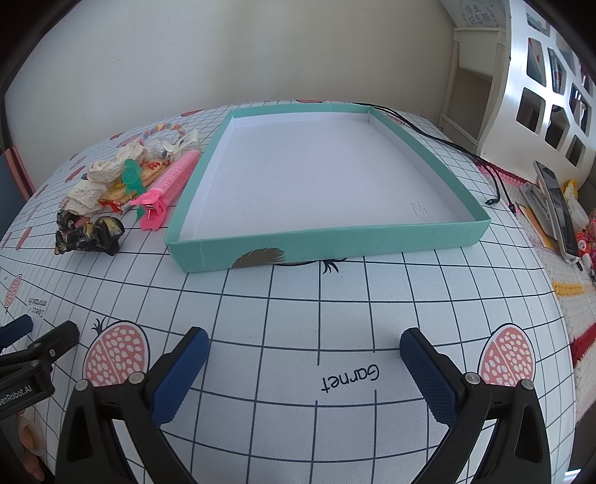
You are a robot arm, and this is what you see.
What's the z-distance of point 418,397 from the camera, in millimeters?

93 mm

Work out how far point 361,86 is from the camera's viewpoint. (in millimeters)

442 mm

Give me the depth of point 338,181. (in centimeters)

20.1 cm

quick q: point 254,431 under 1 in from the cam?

No

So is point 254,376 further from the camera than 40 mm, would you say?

Yes

